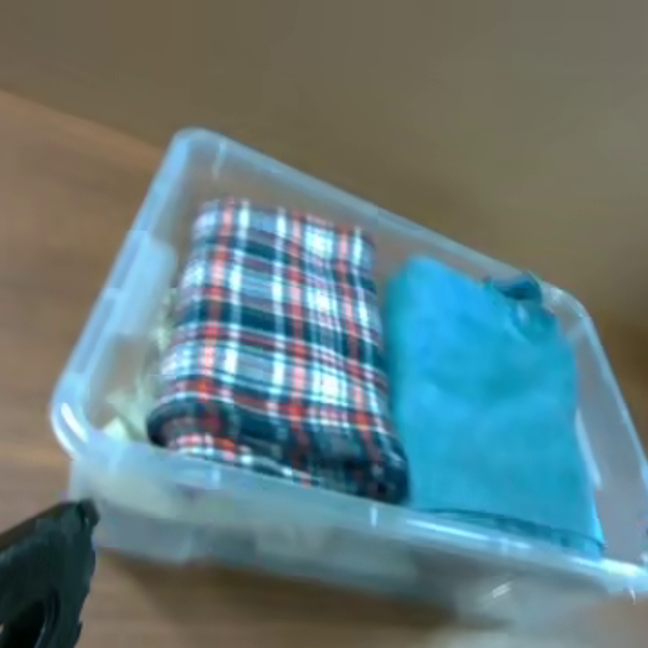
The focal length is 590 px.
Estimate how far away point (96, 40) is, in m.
0.529
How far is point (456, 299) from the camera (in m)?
0.453
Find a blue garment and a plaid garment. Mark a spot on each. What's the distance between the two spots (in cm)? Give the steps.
Blue garment: at (486, 405), depth ~ 41.4 cm
Plaid garment: at (281, 342), depth ~ 34.8 cm
Gap across the image ~ 14.2 cm
Depth gap = 41.4 - 34.8 = 6.6 cm
Distance = sqrt(gap across the image**2 + depth gap**2) = sqrt(14.2**2 + 6.6**2) = 15.7 cm
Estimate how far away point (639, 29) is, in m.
0.561
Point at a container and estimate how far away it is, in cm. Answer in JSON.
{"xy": [98, 368], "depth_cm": 27.6}
